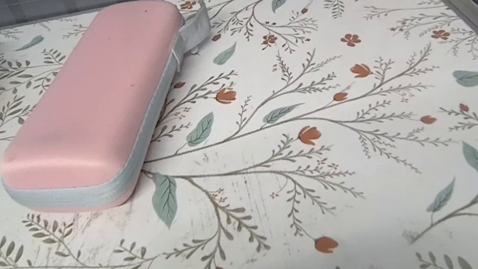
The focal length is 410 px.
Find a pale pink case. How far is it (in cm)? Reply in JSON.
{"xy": [75, 155], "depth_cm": 22.5}
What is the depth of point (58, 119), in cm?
24.6
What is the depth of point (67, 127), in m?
0.240
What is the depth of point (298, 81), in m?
0.325
